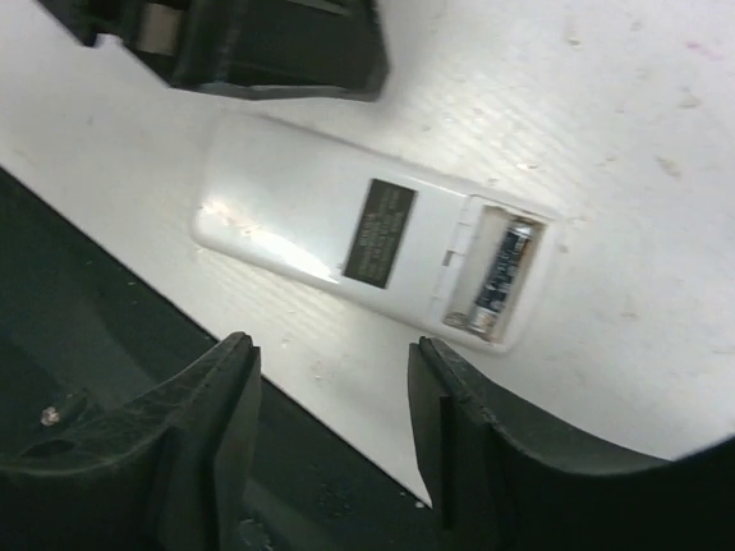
Tell me the distance from the viewpoint to the white remote control @ (292,207).
Answer: ~0.205 m
Tell me the distance from the viewpoint to the pale table @ (701,162).
Answer: ~0.199 m
Tell me the distance from the viewpoint to the spot at (174,97).
Answer: ~0.228 m
Tell me the distance from the viewpoint to the spot at (194,411).
Answer: ~0.091 m
Tell me the distance from the viewpoint to the spot at (666,331).
Answer: ~0.205 m
Tell me the distance from the viewpoint to the spot at (180,540).
Answer: ~0.082 m
Please identify which of the spot at (673,288) and the spot at (217,72) is nearest the camera.
Answer: The spot at (217,72)
